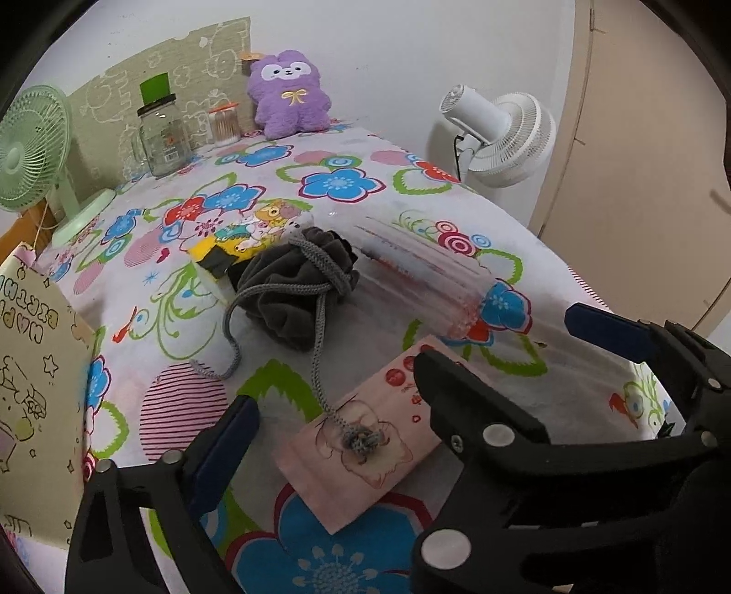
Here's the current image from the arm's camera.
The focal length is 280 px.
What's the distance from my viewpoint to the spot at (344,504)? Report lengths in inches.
3.3 in
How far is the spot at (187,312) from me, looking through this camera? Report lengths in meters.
0.149 m
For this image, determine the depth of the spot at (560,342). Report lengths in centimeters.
13.6 cm
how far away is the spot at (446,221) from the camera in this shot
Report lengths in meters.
0.208 m
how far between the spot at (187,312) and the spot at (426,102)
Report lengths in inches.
29.7 in
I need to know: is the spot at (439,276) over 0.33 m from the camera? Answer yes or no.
no
